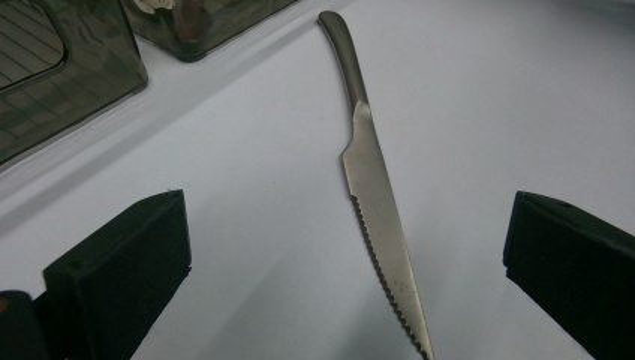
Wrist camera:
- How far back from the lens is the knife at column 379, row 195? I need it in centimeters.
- About 15.6cm.
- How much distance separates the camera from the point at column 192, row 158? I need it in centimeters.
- About 16.3cm.
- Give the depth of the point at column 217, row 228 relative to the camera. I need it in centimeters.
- About 14.2cm.
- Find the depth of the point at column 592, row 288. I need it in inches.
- About 2.4in.
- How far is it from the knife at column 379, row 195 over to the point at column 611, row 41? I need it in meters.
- About 0.277m.
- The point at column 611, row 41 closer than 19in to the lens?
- Yep.
